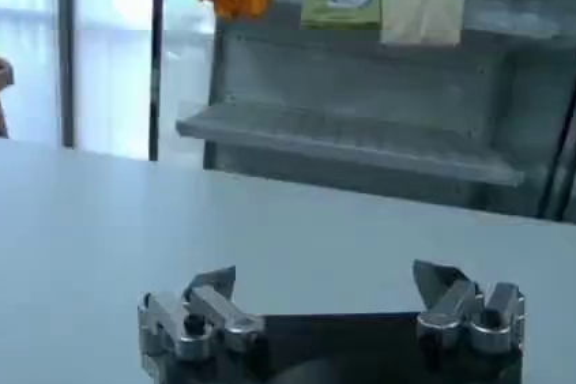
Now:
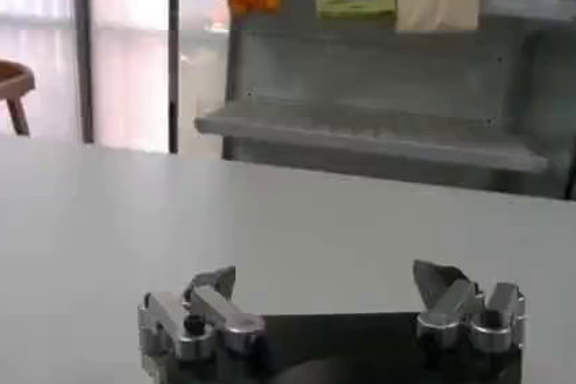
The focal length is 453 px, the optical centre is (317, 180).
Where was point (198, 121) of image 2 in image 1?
[179, 124]
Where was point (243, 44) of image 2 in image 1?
[228, 47]
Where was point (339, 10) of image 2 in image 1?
[324, 19]
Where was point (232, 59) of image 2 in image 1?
[216, 62]
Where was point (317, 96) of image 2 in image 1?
[301, 102]
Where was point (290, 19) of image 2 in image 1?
[276, 25]
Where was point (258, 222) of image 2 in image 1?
[231, 233]
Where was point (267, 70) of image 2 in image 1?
[252, 74]
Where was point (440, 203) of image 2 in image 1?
[415, 217]
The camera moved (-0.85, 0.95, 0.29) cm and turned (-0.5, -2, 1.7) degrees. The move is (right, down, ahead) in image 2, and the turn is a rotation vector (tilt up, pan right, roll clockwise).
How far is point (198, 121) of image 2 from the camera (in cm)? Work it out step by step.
Same point in image 1: (179, 124)
Lens distortion: small
Corrected for the turn = (179, 124) rotated by (0.5, 2, -1.7) degrees = (194, 124)
Shift in x = 194 − 198 = -4 px, too small to triangulate
Depth by eye ≈ 117.9 cm
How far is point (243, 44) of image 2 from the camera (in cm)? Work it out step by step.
Same point in image 1: (228, 47)
Lens distortion: small
Corrected for the turn = (228, 47) rotated by (0.5, 2, -1.7) degrees = (240, 46)
Shift in x = 240 − 243 = -3 px, too small to triangulate
Depth by eye ≈ 150.1 cm
